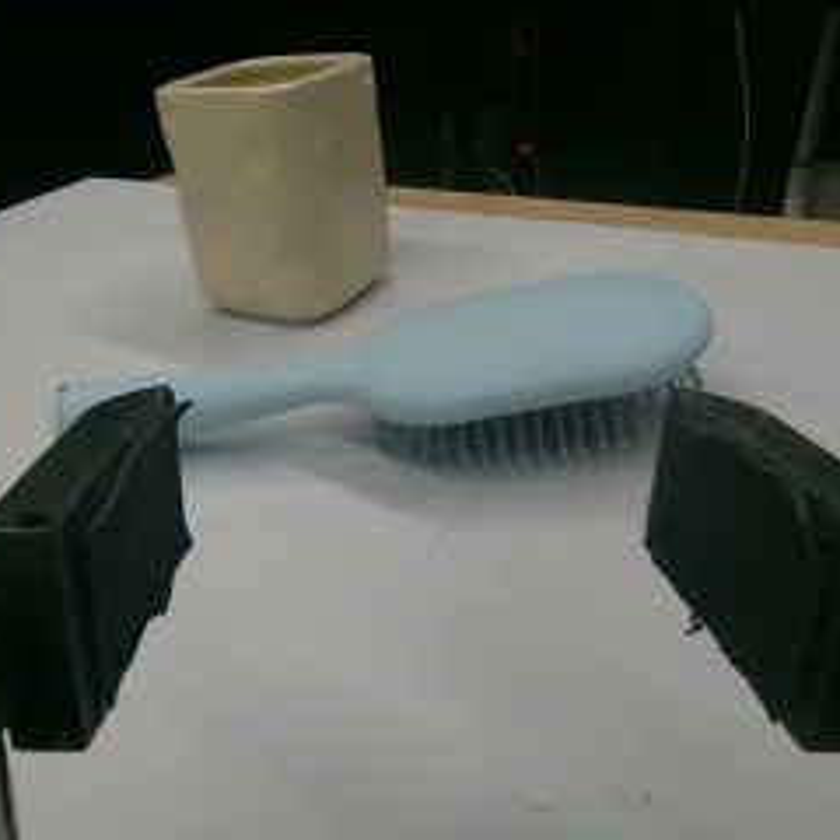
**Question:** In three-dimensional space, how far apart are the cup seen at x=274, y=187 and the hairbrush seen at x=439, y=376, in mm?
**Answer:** 134 mm

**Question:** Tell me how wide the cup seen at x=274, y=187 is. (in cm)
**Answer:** 9.6 cm

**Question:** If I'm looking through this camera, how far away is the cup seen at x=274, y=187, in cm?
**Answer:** 31.9 cm

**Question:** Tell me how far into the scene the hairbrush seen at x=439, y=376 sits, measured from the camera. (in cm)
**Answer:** 23.3 cm

